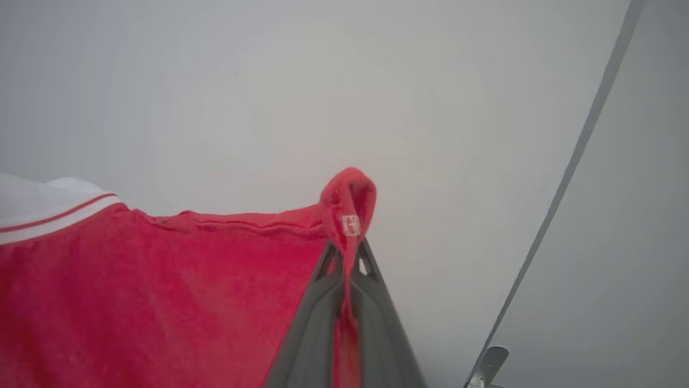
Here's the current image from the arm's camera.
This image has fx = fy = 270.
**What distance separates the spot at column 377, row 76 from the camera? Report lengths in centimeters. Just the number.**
35.0

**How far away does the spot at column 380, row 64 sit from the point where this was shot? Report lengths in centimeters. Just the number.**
34.5

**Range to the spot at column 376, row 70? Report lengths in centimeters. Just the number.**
34.8

